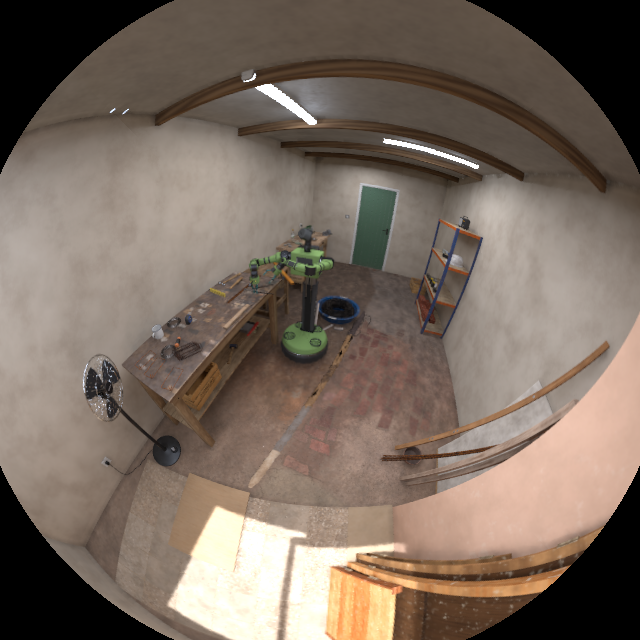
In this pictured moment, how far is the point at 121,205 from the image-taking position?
0.824 meters

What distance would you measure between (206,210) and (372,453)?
2.771 meters

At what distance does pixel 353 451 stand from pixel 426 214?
4.745 m

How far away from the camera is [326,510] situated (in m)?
1.167

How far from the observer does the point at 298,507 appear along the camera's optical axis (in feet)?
3.854

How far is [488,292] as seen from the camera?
1.842 metres

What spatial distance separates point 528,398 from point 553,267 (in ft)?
3.239

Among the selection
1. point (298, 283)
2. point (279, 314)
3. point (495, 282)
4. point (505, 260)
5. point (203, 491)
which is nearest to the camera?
point (203, 491)

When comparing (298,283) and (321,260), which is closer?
(321,260)

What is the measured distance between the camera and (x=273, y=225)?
3108 millimetres

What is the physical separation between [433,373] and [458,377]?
349mm

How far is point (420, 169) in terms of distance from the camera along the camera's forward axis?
2.899 meters

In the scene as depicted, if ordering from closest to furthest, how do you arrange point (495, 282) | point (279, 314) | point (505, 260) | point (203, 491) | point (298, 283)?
point (203, 491) < point (505, 260) < point (495, 282) < point (279, 314) < point (298, 283)

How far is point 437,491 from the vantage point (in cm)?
121.8

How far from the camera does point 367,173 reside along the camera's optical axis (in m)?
3.829

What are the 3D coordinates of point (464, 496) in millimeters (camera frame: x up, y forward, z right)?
(-803, 559, 657)

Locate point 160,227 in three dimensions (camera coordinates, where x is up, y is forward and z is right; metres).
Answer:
(0.737, 1.239, -1.271)

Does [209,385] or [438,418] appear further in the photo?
[438,418]

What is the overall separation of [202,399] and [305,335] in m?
1.378

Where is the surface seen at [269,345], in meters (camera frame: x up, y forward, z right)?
(-0.327, 2.649, -0.647)

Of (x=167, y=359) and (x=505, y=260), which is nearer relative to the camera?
(x=167, y=359)

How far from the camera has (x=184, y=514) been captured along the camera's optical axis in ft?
2.973

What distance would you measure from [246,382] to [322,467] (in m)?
1.194
